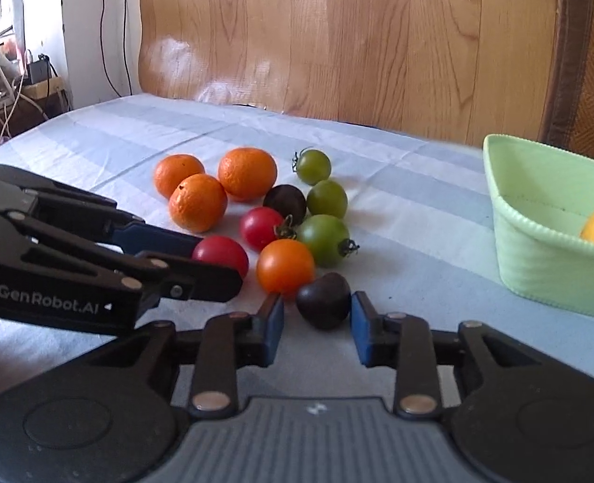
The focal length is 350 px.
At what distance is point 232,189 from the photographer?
8.63 inches

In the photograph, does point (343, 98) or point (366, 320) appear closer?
point (366, 320)

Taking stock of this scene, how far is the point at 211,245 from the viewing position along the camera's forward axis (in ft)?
0.578

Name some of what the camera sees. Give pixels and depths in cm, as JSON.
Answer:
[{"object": "wood-panel wall", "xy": [322, 10], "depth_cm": 39.8}, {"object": "dark purple tomato", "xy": [323, 299], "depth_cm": 14.9}, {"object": "light green basket", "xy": [533, 255], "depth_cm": 14.5}, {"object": "orange tomato", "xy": [285, 266], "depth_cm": 16.7}]

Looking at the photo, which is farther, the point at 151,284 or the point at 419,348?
the point at 151,284

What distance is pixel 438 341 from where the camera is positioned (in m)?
0.087

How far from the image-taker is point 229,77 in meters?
0.540

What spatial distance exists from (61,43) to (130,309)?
83.0 cm

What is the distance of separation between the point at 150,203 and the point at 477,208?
26.2cm

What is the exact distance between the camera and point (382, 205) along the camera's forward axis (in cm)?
25.6

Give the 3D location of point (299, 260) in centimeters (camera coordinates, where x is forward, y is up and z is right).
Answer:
(16.8, -0.9, 0.1)

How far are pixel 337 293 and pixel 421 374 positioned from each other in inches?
3.27

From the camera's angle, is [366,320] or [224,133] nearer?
[366,320]

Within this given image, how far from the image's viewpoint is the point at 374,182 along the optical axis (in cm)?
29.0

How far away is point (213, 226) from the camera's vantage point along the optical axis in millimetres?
224

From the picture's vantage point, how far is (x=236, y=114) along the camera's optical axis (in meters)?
0.484

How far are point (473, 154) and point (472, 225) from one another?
0.612ft

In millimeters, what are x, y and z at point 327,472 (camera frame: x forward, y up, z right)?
(42, -33, 4)
